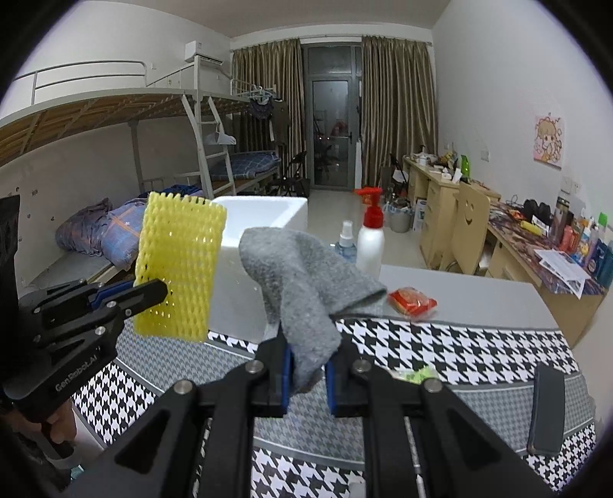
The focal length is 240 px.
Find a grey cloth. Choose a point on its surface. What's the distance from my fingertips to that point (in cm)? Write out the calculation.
Where the fingertips would meet: pixel (308, 326), depth ≈ 12.9 cm
Grey cloth: pixel (307, 284), depth ≈ 9.5 cm
Forward = object depth − fingertip depth = 9.5 − 12.9 = -3.4 cm
Right of the fingertips ≈ -0.1 cm
Down from the fingertips ≈ -2.7 cm
Straight-line distance = √(forward² + right² + down²) = √((-3.4)² + (-0.1)² + (-2.7)²) = 4.3 cm
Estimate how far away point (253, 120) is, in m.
3.365
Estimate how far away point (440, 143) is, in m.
2.732
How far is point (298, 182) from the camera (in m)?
3.194
